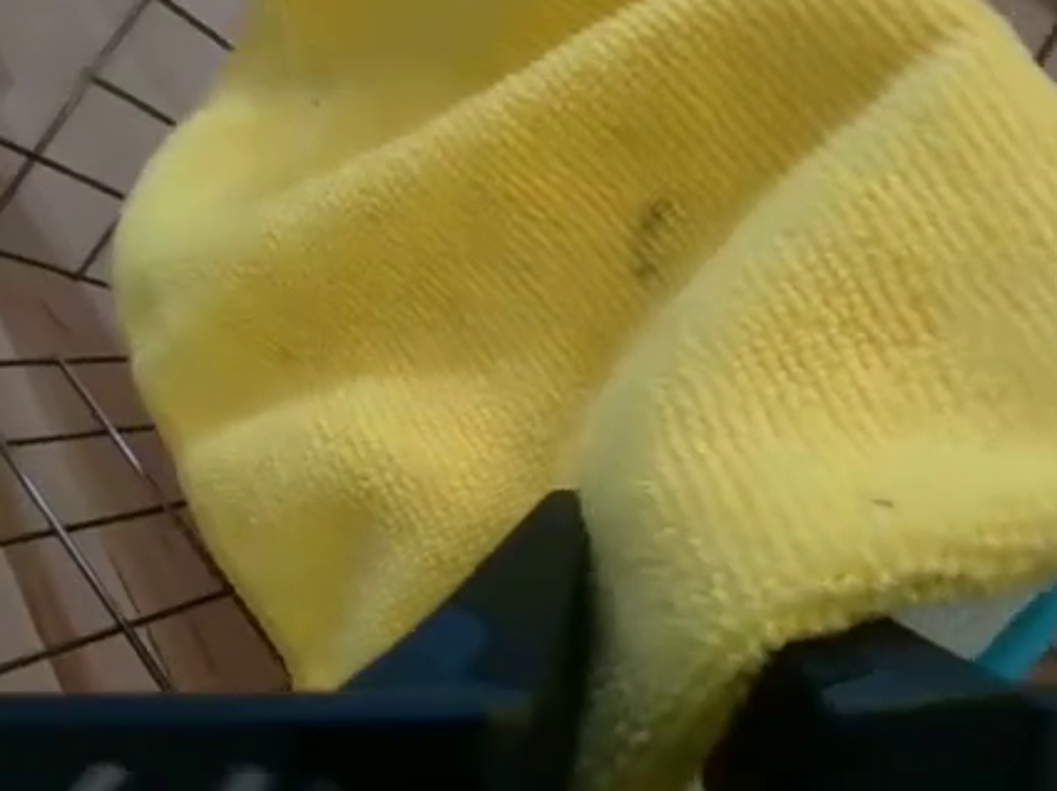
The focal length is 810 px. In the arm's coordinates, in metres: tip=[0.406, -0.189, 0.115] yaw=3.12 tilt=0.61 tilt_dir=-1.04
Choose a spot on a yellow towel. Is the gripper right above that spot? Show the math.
Yellow towel: at (675, 523)
Going straight down, the gripper lands at: (737, 516)
Error right in the picture: about 0.013 m (measured in the arm's xy plane; from this camera angle, the point appears left of the landing spot)
Error up in the picture: about 0.000 m
Picture right, in the arm's axes = (cos(yaw), sin(yaw)) = (cos(3.12), sin(3.12)) = (-1.000, 0.022)
Picture up, in the arm's axes = (-sin(yaw), cos(yaw)) = (-0.022, -1.000)
Move = error right * picture right + error up * picture up = 0.013 * (-1.000, 0.022) + 0.000 * (-0.022, -1.000) = (-0.013, 0.000) m
Goal = tip + move = (0.406, -0.189) + (-0.013, 0.000) = (0.393, -0.189) m
Length of the move = sqrt((-0.013)^2 + 0.000^2) = 0.013 m
Lined up (within 0.02 m)? 0.013 < 0.02, so yes
